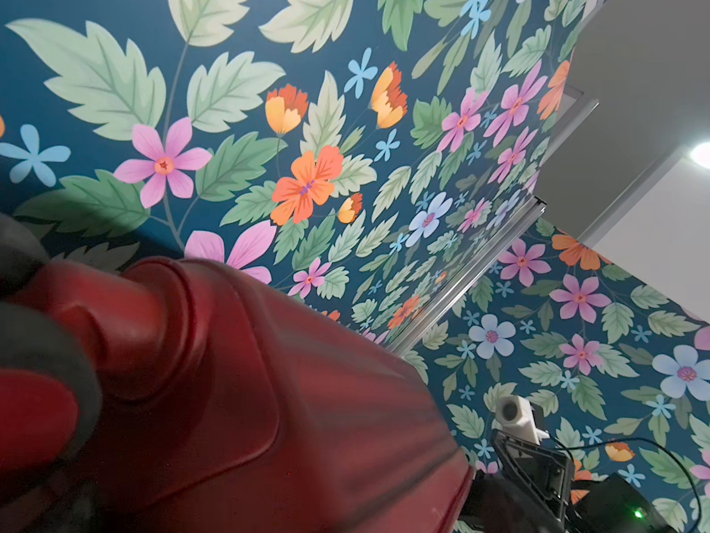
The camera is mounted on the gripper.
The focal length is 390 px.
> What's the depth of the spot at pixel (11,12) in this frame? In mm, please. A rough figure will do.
around 156 millimetres
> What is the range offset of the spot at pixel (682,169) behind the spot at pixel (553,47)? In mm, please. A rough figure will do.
around 455 millimetres
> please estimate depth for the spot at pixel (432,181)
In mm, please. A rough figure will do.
around 519 millimetres
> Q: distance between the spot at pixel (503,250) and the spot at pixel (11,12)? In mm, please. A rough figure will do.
around 903 millimetres
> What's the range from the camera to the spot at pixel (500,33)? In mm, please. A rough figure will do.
around 415 millimetres
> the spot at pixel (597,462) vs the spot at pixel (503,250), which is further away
the spot at pixel (503,250)
